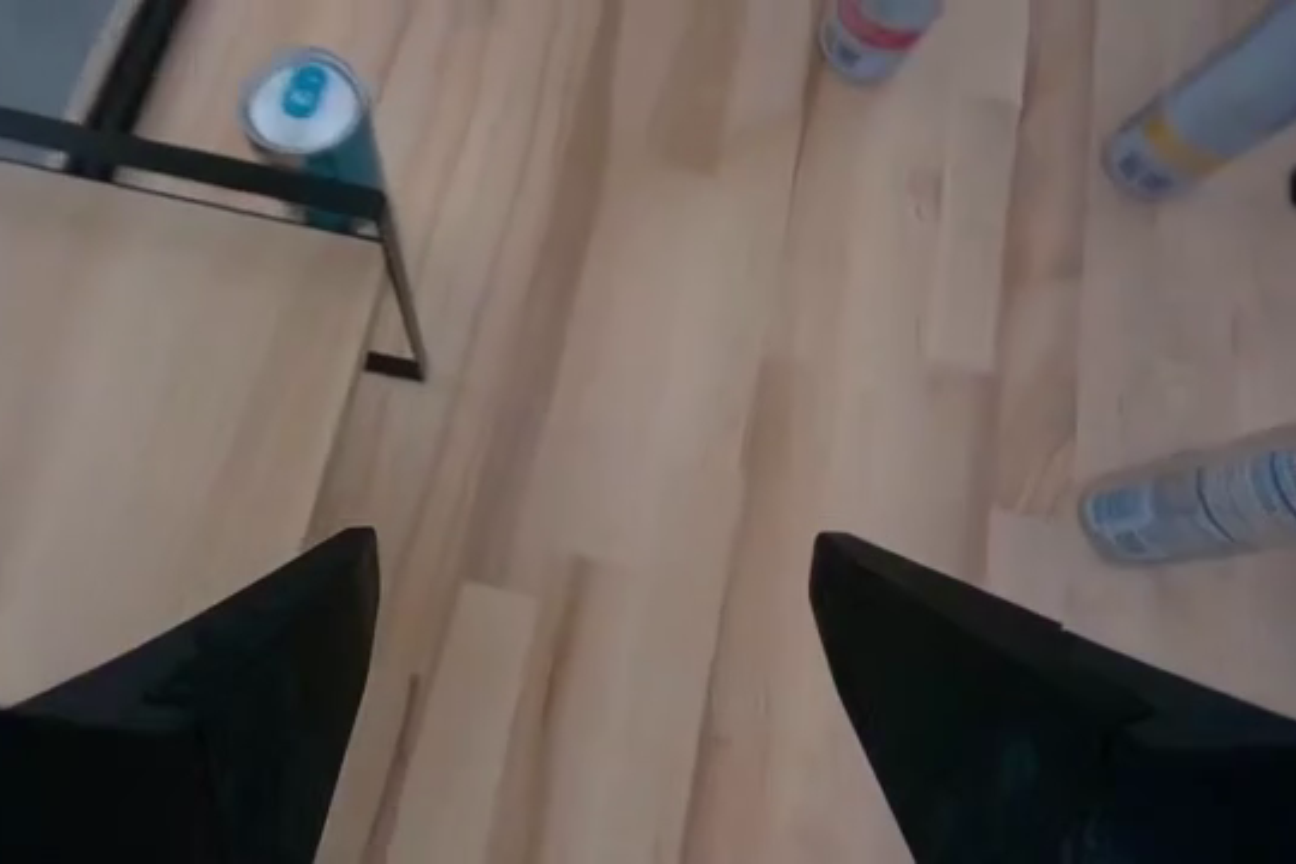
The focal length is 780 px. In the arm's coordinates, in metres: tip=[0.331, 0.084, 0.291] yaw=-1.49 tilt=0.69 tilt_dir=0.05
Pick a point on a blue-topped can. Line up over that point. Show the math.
Blue-topped can: pixel (306, 109)
Spot straight below the gripper: (551, 675)
Error right in the image ~ -0.104 m
Error up in the image ~ 0.211 m
Image right, in the arm's axes = (cos(yaw), sin(yaw)) = (cos(-1.49), sin(-1.49)) = (0.081, -0.997)
Image up, in the arm's axes = (-sin(yaw), cos(yaw)) = (0.997, 0.081)
Move = error right * image right + error up * image up = -0.104 * (0.081, -0.997) + 0.211 * (0.997, 0.081) = (0.202, 0.121) m
Target = tip + move = (0.331, 0.084) + (0.202, 0.121) = (0.533, 0.205) m
Distance to move = sqrt(0.202**2 + 0.121**2) = 0.235 m
Already lined up (within 0.02 m)? 0.235 >= 0.02, so no
